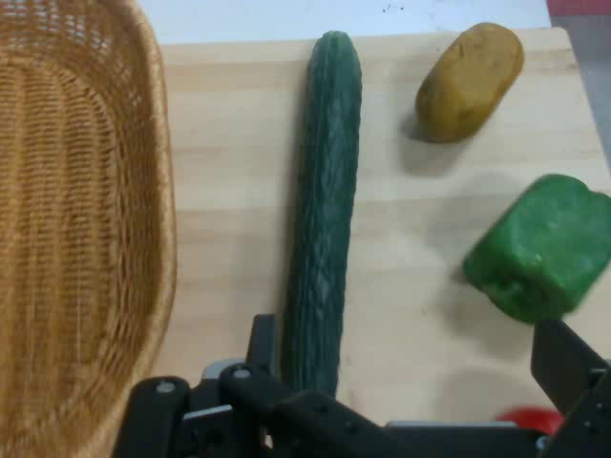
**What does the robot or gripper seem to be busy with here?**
Picking up vegetables

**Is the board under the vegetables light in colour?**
Yes, the board is a pale wood colour.

**What depth does the camera see the surface at column 245, row 28 at? Measure in centimeters.**
45.3 centimeters

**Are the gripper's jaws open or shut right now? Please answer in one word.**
Open

**I'd like the distance from the camera to the cucumber at column 325, row 210. Measure in centimeters.**
34.9 centimeters

**The basket at column 75, row 219 is how far from the camera? Measure in centimeters.**
38.0 centimeters

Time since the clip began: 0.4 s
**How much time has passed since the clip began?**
0.4 seconds have passed since the clip began.

